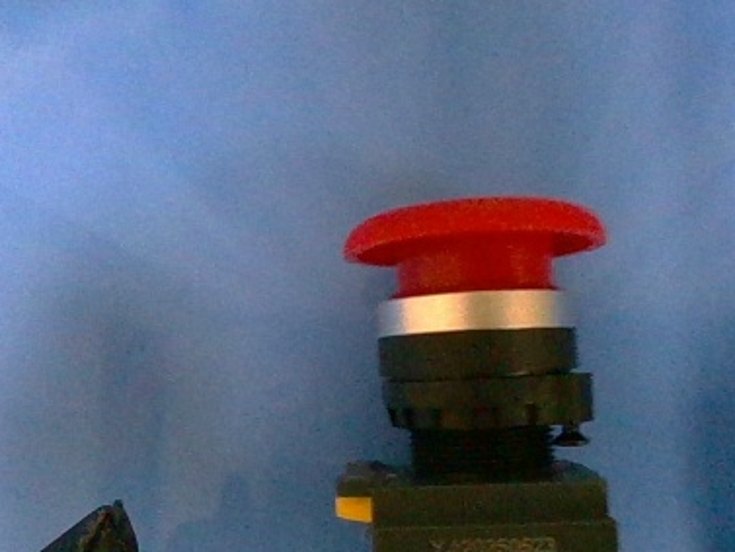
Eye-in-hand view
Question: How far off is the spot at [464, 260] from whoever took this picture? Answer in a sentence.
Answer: The spot at [464, 260] lies at roughly 0.103 m from the camera.

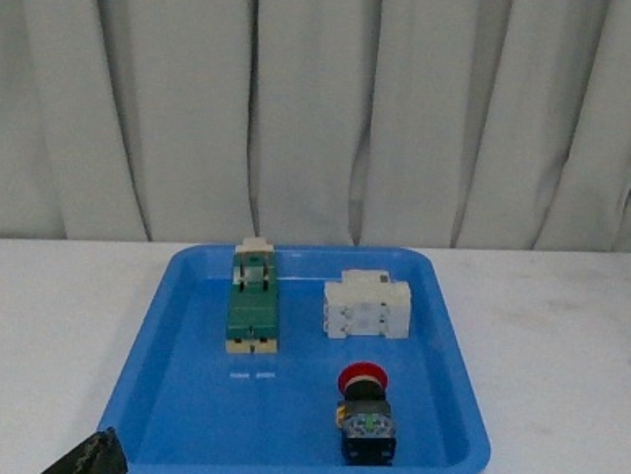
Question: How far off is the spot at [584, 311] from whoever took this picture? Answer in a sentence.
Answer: The spot at [584, 311] lies at roughly 0.631 m from the camera.

